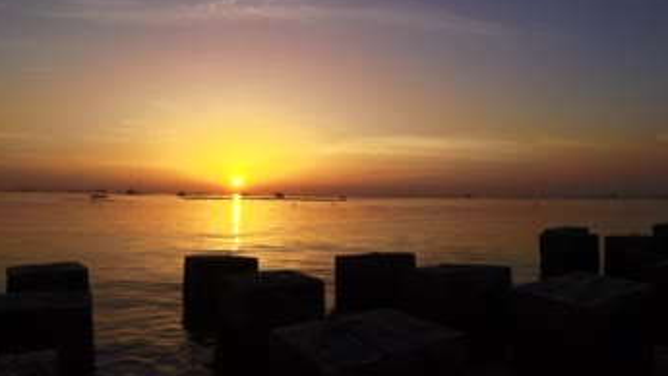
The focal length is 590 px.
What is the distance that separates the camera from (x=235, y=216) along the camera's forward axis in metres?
65.1

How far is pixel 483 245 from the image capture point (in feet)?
82.2

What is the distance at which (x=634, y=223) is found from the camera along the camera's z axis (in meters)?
42.8

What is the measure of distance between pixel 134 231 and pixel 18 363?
32457mm

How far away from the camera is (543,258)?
45.6ft

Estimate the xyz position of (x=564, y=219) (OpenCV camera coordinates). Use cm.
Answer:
(1987, 280, 4968)

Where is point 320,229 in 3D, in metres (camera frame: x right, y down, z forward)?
(-0.78, 2.64, 38.09)

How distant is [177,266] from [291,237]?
13177 millimetres

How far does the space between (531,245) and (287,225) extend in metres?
22.3

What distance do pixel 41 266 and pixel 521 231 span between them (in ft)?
94.4

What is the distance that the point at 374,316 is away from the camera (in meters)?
5.16

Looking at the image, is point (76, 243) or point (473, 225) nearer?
point (76, 243)

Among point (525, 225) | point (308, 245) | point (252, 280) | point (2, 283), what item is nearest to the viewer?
point (252, 280)

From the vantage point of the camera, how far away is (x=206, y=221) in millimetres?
50156

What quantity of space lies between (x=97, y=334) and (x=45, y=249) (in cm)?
1600

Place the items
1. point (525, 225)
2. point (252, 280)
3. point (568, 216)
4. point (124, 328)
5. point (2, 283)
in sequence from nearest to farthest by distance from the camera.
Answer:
point (252, 280) → point (124, 328) → point (2, 283) → point (525, 225) → point (568, 216)

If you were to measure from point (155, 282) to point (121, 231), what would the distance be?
20.8 metres

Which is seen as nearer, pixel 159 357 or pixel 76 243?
pixel 159 357

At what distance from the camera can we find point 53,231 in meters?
34.4

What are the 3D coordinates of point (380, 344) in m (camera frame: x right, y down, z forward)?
(0.36, 1.17, 4.48)

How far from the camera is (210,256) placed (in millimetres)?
10641

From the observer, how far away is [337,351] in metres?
4.39

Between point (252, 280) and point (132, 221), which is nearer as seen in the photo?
point (252, 280)
